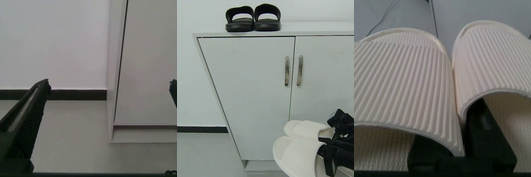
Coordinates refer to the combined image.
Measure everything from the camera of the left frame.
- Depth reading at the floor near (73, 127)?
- about 682 mm
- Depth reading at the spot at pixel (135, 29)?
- about 327 mm
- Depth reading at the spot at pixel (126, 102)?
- about 468 mm
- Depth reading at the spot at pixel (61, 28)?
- about 583 mm
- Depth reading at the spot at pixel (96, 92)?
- about 753 mm
